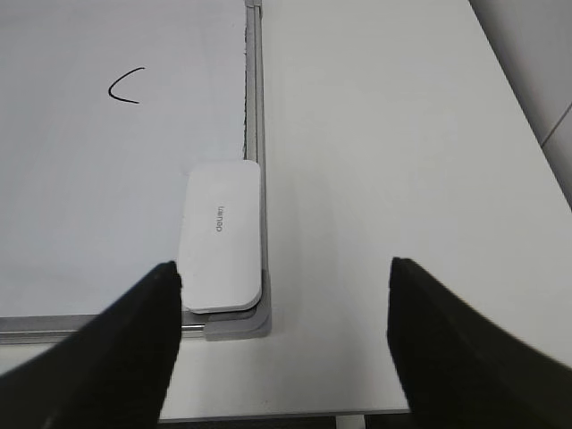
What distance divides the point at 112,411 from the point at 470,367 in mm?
61

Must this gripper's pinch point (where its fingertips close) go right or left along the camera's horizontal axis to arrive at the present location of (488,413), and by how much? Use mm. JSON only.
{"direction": "right", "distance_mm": 31}

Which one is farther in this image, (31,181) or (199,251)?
(31,181)

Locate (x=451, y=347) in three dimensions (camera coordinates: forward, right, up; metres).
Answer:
(0.079, 0.029, -0.027)

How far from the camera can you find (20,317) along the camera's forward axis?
0.328 meters

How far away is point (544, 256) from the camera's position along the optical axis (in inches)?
14.43

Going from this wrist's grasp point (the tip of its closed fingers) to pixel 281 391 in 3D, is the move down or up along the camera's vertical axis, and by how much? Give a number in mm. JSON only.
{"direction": "down", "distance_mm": 109}

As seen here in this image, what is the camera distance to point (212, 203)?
355 mm

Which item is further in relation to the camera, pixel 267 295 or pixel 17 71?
pixel 17 71

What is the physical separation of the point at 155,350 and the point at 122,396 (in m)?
0.018

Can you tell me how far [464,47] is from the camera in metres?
0.523

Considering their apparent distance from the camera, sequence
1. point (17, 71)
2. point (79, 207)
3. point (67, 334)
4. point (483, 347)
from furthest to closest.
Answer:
point (17, 71) > point (79, 207) > point (67, 334) > point (483, 347)

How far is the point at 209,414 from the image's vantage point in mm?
298

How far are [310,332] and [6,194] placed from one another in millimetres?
294

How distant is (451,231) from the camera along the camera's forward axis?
0.381 meters

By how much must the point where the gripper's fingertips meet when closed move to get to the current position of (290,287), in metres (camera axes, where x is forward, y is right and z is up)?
(0.229, 0.004, -0.046)

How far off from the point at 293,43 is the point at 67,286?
14.15 inches

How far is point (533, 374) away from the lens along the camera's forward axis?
0.222 ft

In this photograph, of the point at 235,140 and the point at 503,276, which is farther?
the point at 235,140

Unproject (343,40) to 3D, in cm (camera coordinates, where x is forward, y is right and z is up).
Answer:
(53.0, 6.7, 19.0)

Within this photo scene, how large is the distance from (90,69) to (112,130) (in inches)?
3.96

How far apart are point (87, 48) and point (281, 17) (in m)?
0.235

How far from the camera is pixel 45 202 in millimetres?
390

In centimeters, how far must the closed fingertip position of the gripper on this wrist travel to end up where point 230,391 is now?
21.8

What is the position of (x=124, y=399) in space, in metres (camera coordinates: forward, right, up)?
(0.083, -0.031, -0.038)

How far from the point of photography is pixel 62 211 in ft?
1.259

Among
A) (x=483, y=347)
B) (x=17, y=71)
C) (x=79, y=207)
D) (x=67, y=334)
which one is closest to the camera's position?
(x=483, y=347)
